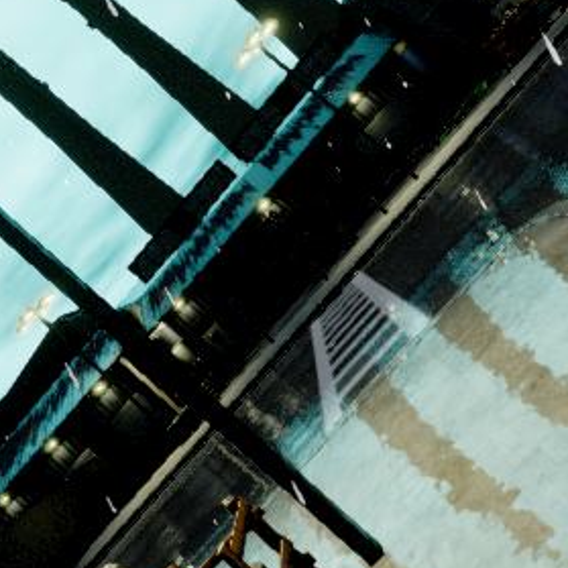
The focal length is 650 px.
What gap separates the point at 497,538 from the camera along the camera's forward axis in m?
5.01

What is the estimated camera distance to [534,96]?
832 inches

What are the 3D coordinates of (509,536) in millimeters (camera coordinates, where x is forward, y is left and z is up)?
(4917, -1570, -1791)

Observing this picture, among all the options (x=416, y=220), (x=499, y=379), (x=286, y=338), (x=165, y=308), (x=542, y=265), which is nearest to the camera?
(x=499, y=379)

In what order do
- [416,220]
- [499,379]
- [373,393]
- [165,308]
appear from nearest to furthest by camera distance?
[499,379]
[373,393]
[416,220]
[165,308]

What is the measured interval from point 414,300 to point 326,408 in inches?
117

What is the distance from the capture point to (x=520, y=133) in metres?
18.5

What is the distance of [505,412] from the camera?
6378mm

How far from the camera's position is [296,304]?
37.9m

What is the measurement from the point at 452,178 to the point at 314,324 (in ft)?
23.9

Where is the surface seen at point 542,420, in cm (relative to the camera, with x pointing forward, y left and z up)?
(573, -210, -112)

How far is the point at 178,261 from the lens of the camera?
1760 inches

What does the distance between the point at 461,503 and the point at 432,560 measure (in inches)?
22.2

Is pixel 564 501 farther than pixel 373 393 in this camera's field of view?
No

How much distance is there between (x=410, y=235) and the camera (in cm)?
2158

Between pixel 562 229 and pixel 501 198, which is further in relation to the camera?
pixel 501 198

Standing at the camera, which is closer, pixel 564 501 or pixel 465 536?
pixel 564 501

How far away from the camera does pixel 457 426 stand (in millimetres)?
7031

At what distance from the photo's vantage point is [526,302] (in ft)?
26.3

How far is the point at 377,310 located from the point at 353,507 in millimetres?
9417

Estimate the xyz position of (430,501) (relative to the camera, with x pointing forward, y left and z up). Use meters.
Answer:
(6.28, -1.31, -2.00)

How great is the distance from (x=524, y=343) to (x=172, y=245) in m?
43.6

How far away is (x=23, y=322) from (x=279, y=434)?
19886mm
